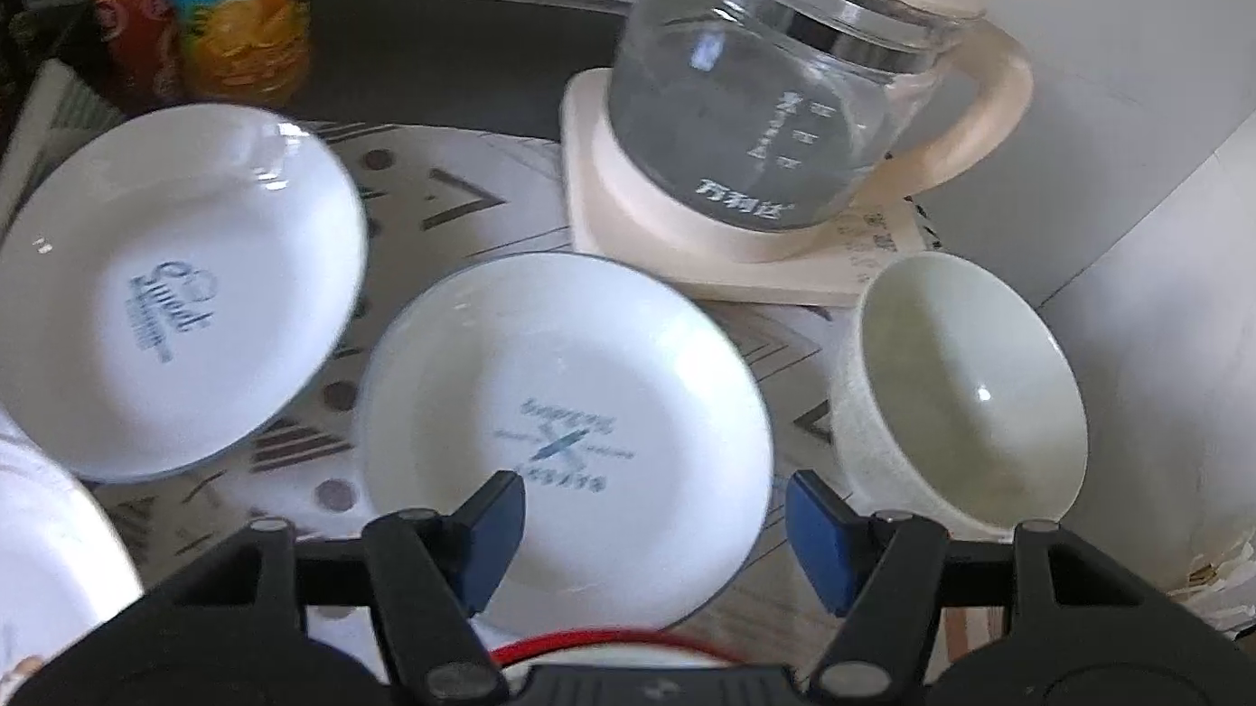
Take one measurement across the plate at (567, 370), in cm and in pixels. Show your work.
True size ≈ 17.3 cm
Opposite edges: (427, 291), (714, 592)
Size in pixels = √((714 − 427)² + (592 − 291)²) = 416 px
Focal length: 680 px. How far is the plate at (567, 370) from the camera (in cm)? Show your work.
Depth = focal length × true size ÷ size in pixels = 680 × 17.3 ÷ 416 = 28.3 cm
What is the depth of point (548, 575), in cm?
26.1
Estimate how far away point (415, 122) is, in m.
0.359
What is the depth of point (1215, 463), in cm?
63.7
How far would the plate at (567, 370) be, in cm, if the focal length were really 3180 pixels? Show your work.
Depth = focal length × true size ÷ size in pixels = 3180 × 17.3 ÷ 416 = 132.2 cm
